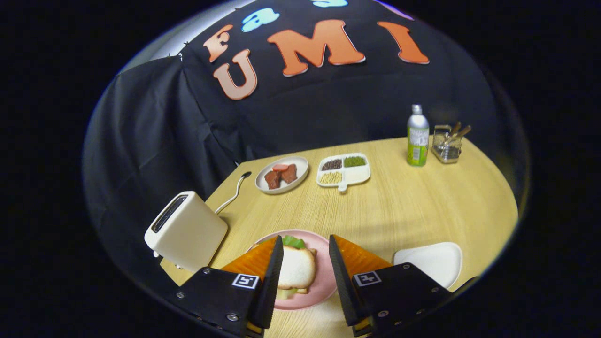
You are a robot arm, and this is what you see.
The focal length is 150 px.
[INFO] deeper of point (260, 272) and point (309, 82): Point (309, 82).
[INFO] viewer distance to point (407, 95): 0.435 m.
[INFO] front-most of point (242, 227), point (429, 195): Point (429, 195).
[INFO] viewer distance to point (374, 116): 0.558 m.
[INFO] d(point (374, 116), point (260, 272)): 0.681 m.
[INFO] 3D distance between point (214, 181) and point (242, 227): 0.770 m.
